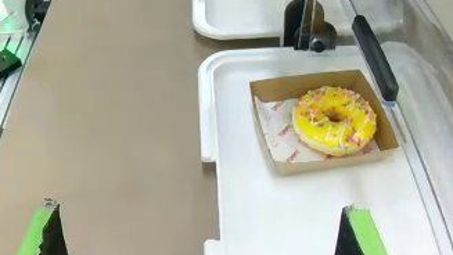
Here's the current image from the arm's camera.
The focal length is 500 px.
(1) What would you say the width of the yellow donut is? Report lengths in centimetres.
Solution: About 8.9 cm across.
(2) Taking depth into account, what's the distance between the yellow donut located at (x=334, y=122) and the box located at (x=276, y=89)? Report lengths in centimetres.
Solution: Looks like 8.7 cm.
